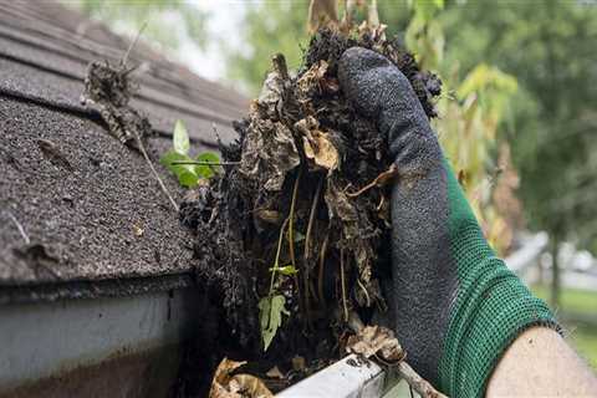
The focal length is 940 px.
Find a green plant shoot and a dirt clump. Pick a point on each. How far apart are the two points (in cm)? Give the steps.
Green plant shoot: at (190, 164), depth: about 65.4 cm
Dirt clump: at (302, 209), depth: about 58.3 cm
Gap across the image: about 8.4 cm
Depth gap = 65.4 - 58.3 = 7.1 cm
Distance = sqrt(gap across the image^2 + depth gap^2) = sqrt(8.4^2 + 7.1^2) = 11.0 cm
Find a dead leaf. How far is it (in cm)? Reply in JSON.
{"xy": [269, 153], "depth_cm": 56.7}
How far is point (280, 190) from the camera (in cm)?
57.2
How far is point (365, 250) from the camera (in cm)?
57.2
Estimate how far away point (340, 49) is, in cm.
60.9
